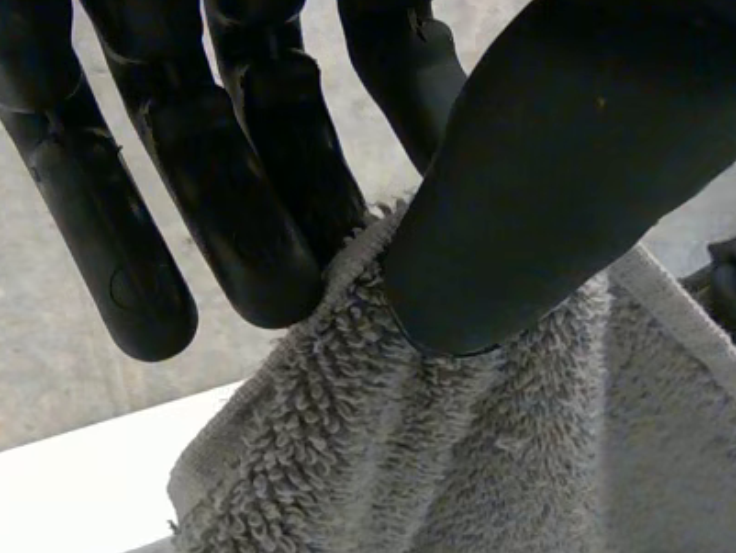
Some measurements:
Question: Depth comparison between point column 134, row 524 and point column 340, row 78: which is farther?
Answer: point column 340, row 78

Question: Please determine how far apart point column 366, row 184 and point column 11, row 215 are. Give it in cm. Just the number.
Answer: 36.2

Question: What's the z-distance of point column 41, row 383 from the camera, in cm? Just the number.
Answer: 66.1

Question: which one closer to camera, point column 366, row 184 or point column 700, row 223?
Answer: point column 366, row 184

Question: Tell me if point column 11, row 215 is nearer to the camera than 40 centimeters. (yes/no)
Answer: no

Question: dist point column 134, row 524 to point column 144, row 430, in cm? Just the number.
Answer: 18.1

